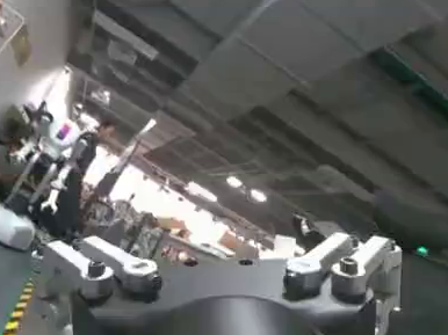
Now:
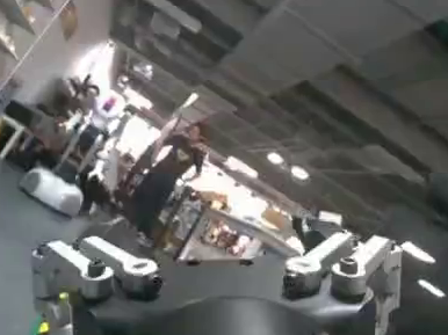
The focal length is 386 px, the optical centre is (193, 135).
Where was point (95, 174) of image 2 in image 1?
[49, 204]
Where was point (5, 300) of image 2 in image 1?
out of view
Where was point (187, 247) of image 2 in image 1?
hidden
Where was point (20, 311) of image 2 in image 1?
out of view
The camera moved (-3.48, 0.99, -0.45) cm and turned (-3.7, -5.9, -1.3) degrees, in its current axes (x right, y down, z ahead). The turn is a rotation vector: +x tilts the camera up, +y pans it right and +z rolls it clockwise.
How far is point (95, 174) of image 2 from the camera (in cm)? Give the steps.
In image 1: (49, 204)
Lens distortion: small
With the camera's turn undone = (49, 204) rotated by (3.7, 5.9, 1.3) degrees = (93, 174)
Disparity in x = 93 - 95 = -2 px, too small to triangulate
Depth by eye ≈ 462.9 cm
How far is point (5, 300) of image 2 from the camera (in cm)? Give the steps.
In image 1: out of view, so can't triangulate
Depth by eye ≈ 151.2 cm
